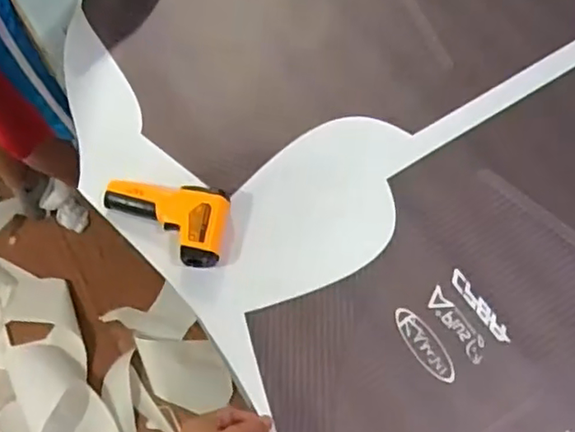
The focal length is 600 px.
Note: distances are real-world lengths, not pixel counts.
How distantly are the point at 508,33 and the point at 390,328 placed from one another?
464mm

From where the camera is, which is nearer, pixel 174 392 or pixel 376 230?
pixel 376 230

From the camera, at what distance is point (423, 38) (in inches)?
30.51

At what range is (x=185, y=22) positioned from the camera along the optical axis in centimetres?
85.0

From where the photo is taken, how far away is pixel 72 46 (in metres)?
0.763

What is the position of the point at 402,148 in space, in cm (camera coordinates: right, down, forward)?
(13.7, -8.0, 72.0)

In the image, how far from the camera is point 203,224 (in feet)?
2.153

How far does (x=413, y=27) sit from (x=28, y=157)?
0.803 m

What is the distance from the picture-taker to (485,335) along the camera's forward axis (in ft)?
2.054

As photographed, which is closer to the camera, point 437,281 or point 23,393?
point 437,281

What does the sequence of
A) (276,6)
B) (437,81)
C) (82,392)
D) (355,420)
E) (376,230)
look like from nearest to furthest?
(355,420) → (376,230) → (437,81) → (276,6) → (82,392)

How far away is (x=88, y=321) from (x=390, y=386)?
3.098ft

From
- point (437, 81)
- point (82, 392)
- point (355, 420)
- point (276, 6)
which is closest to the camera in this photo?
point (355, 420)

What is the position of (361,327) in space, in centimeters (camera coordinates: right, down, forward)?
(7.8, 11.8, 63.7)

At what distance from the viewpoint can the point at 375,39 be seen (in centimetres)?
79.6

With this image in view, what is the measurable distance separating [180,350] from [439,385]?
2.760ft

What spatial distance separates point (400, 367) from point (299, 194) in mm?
227

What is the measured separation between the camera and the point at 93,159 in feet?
2.373

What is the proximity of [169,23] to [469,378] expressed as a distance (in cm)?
60.4

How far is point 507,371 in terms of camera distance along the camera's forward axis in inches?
23.91

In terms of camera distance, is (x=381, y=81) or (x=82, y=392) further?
(x=82, y=392)

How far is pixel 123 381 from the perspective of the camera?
1.306 metres

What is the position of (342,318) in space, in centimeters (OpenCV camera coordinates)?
(5.8, 10.9, 64.1)
